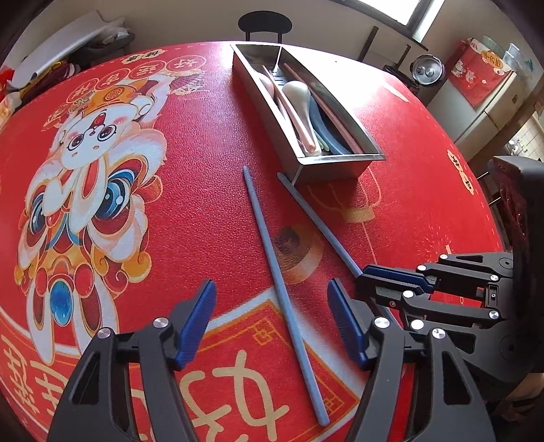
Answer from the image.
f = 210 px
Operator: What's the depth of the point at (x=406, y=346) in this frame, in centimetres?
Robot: 6.2 centimetres
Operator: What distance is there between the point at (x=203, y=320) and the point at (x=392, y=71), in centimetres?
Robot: 142.5 centimetres
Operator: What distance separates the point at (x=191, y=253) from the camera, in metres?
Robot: 0.144 metres
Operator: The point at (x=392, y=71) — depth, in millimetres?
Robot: 859 millimetres
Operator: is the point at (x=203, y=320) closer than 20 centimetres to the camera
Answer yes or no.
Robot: yes
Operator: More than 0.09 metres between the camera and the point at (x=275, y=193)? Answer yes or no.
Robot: yes
